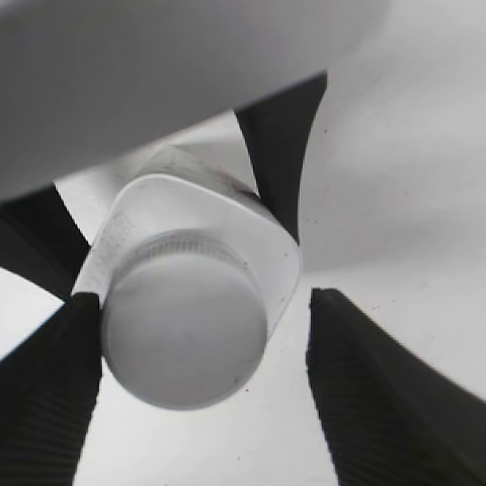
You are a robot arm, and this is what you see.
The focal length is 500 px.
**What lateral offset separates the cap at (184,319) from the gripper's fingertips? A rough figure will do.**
Left 5 mm.

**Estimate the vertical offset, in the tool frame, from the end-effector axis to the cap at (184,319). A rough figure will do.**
Up 7 mm.

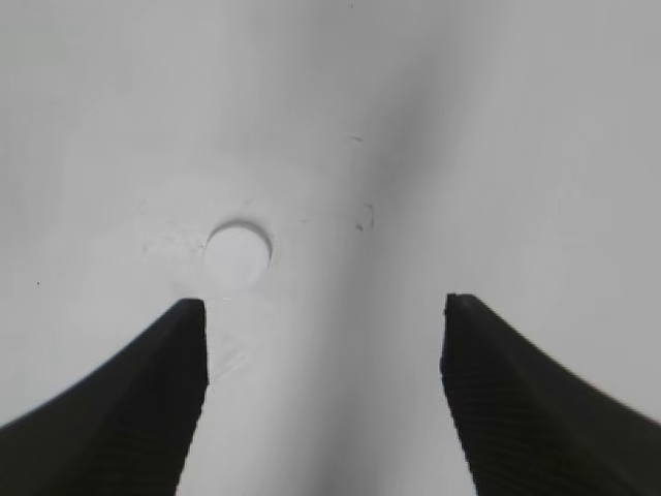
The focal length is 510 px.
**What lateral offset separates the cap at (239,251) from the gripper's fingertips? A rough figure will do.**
Left 51 mm.

